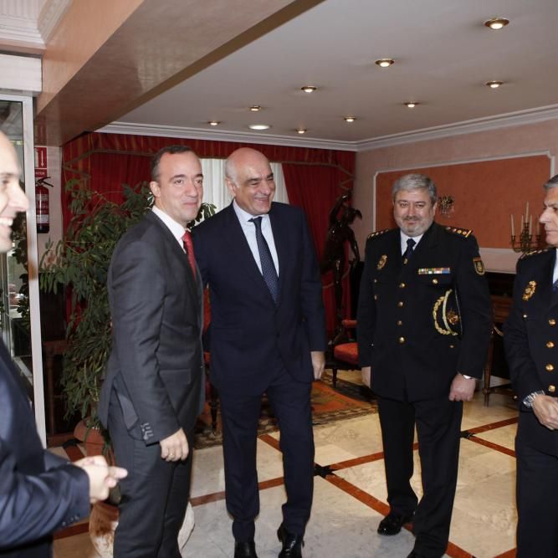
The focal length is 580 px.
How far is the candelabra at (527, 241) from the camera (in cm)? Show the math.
Opposite edges: (510, 241), (544, 241)
Actual span ≈ 33.4 cm
Span in pixels = 544 - 510 = 34 px
Depth = focal length × actual span / span in pixels = 580 × 33.4 / 34 = 569.8 cm
